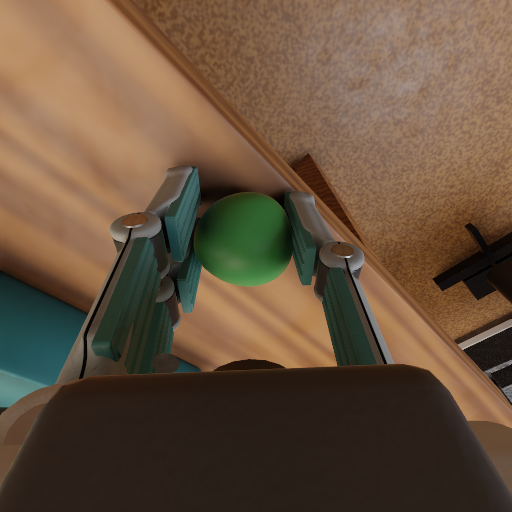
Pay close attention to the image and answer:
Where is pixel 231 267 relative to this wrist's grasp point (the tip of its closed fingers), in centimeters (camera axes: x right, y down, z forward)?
(-0.4, 1.7, -1.7)

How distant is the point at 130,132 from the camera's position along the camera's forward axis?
4.87 inches

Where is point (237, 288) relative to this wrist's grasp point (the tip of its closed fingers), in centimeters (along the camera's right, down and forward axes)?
(-0.6, 3.2, 4.6)

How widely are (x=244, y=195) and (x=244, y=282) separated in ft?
0.120

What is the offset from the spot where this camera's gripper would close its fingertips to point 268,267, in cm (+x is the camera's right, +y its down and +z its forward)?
(1.0, 1.7, -1.5)

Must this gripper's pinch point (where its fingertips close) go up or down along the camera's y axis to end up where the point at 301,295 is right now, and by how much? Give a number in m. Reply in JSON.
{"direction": "down", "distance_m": 0.037}

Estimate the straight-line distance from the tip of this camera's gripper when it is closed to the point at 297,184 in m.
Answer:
0.043

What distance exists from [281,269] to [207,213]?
3.9 centimetres

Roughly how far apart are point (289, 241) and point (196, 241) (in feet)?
0.124

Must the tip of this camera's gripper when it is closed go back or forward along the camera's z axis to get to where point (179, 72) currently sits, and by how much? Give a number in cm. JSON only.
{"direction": "back", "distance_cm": 2.0}

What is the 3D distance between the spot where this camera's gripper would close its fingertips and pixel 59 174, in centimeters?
8.6

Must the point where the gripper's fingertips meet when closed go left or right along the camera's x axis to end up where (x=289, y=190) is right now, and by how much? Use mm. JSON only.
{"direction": "right", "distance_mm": 21}

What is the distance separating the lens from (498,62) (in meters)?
0.793

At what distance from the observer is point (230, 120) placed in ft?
0.410

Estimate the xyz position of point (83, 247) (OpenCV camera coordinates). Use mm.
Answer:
(-90, -4, 156)

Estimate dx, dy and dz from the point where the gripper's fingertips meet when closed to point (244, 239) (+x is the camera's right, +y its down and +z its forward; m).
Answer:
(0.001, 0.006, -0.020)

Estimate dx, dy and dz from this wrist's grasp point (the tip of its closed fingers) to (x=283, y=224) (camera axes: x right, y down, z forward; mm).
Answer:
(17, 0, -11)

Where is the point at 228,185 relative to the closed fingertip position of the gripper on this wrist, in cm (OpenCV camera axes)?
(-0.7, -2.1, 0.7)

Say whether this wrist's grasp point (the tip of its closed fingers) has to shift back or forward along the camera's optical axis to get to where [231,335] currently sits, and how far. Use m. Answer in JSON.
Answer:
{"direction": "forward", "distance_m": 0.071}

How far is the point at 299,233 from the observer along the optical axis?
115 mm
